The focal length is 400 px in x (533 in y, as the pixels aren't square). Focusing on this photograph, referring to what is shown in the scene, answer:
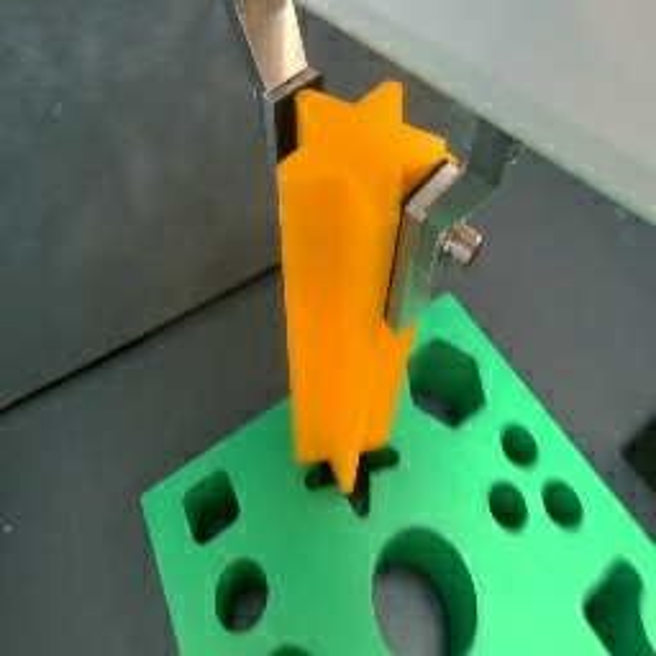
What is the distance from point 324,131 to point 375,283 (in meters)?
0.038

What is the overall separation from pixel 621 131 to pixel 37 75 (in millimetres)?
357

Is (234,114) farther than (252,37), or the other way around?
(234,114)

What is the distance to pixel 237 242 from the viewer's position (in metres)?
0.351

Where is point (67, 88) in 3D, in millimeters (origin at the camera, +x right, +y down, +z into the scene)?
(-187, -135, 295)

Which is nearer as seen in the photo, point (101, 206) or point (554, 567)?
point (554, 567)

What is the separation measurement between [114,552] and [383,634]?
17.0 cm

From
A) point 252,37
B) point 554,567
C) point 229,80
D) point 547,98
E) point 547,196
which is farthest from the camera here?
point 547,196

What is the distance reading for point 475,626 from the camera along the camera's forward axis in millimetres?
196

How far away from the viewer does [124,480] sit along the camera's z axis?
27.5cm

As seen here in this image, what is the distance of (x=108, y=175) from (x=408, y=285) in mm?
280

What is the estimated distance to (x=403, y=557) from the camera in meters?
0.239

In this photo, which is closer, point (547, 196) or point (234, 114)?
point (234, 114)

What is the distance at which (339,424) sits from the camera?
18.5 cm

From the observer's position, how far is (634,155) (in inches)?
2.45

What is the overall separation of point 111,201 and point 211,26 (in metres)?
0.135

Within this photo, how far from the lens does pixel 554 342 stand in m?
0.343

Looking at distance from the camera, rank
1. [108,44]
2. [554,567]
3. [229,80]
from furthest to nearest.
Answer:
[229,80] → [108,44] → [554,567]

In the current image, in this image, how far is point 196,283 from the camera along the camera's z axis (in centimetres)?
34.0

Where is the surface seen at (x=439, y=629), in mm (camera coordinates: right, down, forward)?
(69, 129, 229)

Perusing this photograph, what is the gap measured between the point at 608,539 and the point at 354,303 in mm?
188

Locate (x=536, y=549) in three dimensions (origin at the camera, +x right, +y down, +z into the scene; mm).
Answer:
(115, 87, 211)

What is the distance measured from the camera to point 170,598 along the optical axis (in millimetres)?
197
